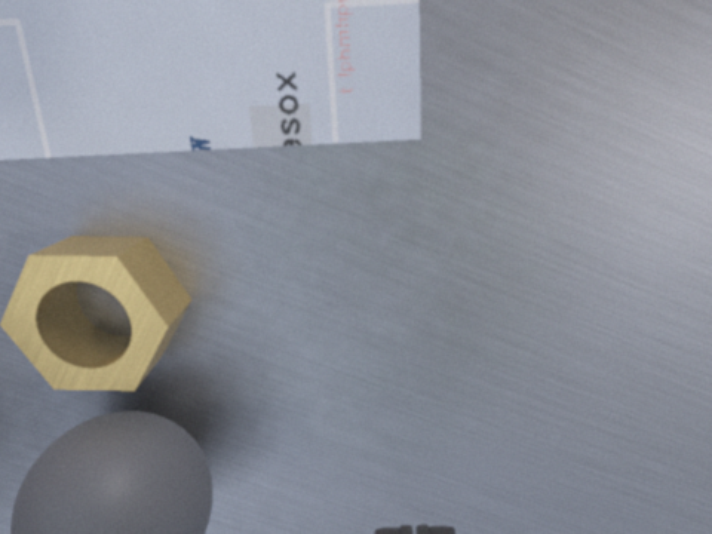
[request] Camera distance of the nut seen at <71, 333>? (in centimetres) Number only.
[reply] 12.4
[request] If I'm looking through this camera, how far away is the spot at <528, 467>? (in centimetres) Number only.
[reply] 14.4
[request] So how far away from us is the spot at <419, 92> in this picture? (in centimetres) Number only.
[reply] 11.4
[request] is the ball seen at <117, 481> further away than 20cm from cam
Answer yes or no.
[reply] No
